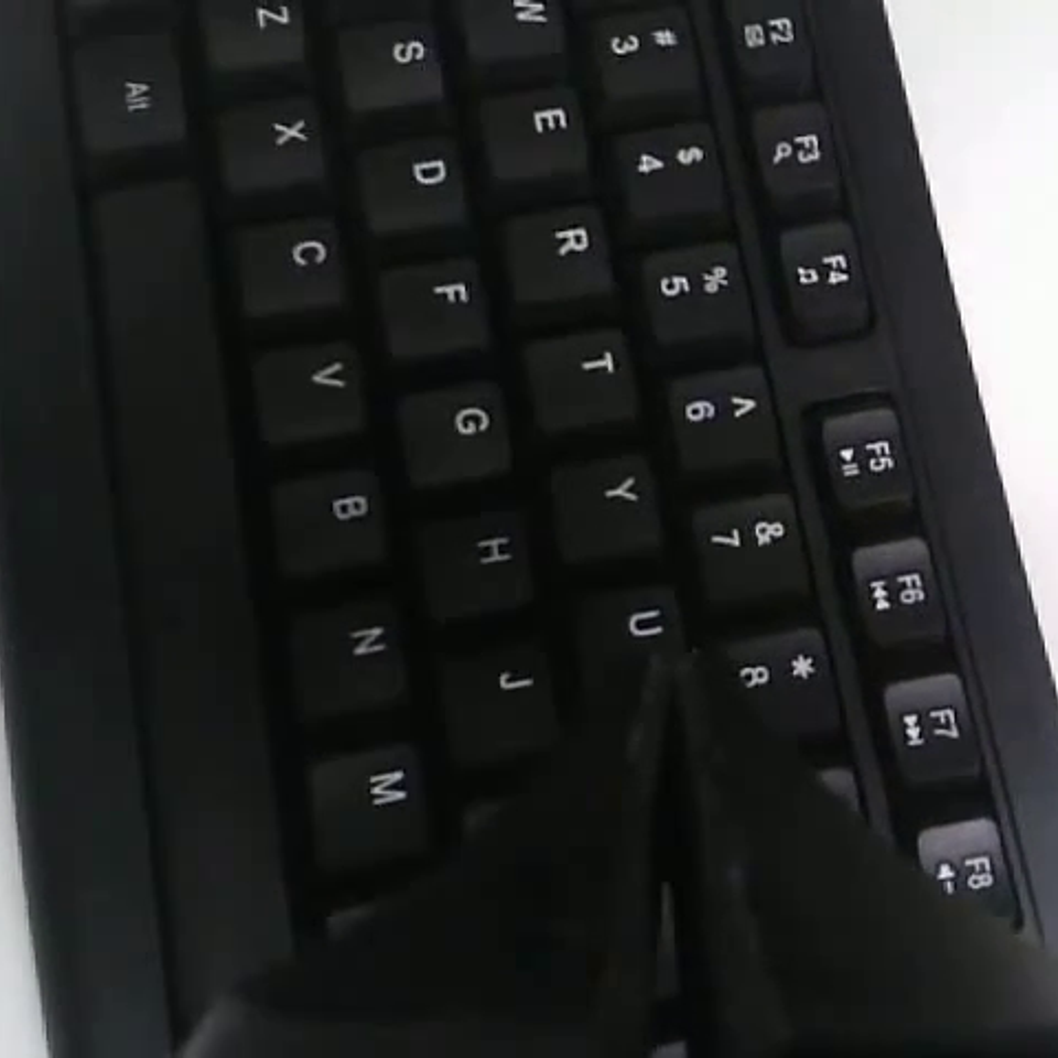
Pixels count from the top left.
Want the space bar closer to the image centre? Push it from which side, left or right?
A: right
B: left
B
With pixel columns counted from the left edge, is the space bar's column minus the centre column positive or negative?
A: positive
B: negative
B
